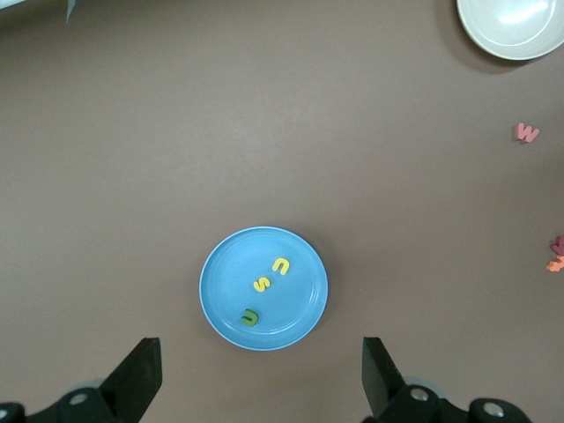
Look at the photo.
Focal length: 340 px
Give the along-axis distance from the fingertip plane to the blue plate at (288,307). around 37.6 cm
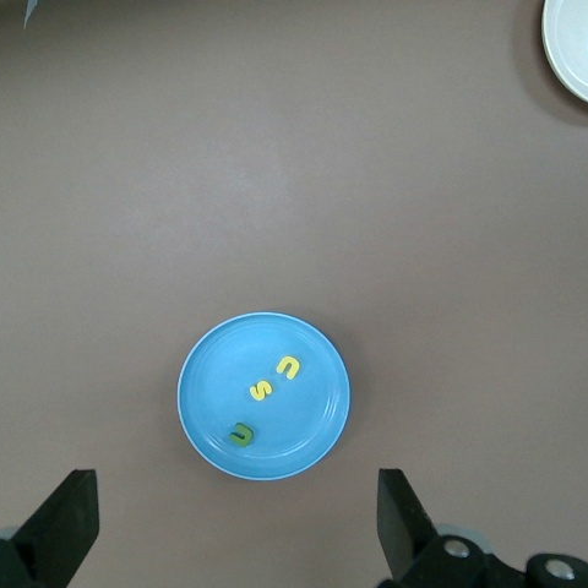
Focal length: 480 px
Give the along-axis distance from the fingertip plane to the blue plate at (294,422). around 39.3 cm
